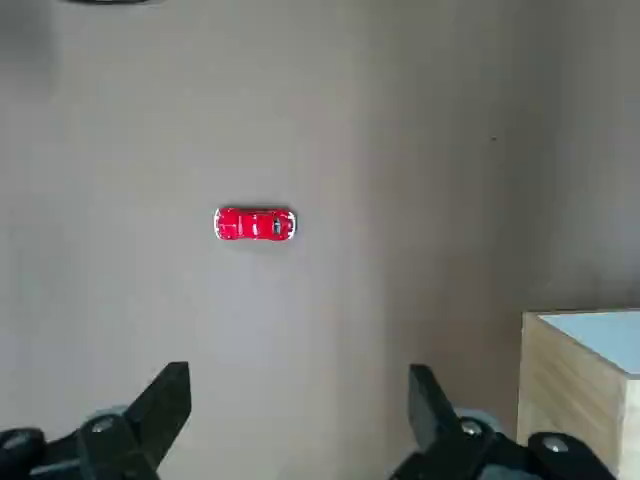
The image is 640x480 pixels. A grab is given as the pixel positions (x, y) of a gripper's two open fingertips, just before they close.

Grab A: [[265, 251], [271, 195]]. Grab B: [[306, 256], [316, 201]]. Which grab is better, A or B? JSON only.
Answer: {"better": "A", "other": "misses"}

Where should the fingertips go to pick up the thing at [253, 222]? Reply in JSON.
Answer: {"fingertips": [[255, 204], [256, 243]]}

